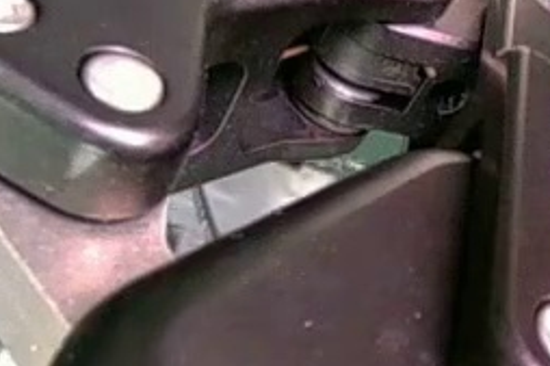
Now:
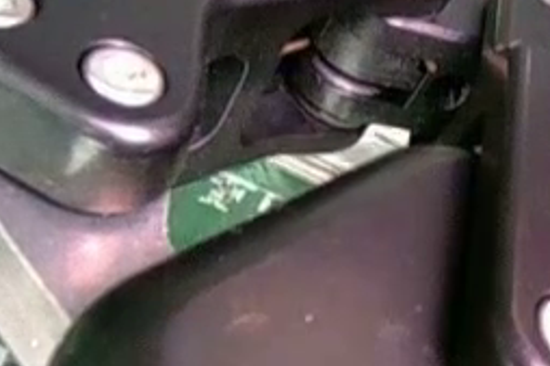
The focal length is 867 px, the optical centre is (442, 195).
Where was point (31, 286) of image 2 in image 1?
on the gripper
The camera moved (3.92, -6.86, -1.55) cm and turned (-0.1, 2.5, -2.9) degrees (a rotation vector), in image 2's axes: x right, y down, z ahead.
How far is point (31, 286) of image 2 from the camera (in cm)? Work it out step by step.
Same point in image 1: it moves with the camera, so can't triangulate
Estimated depth ≈ 6.4 cm
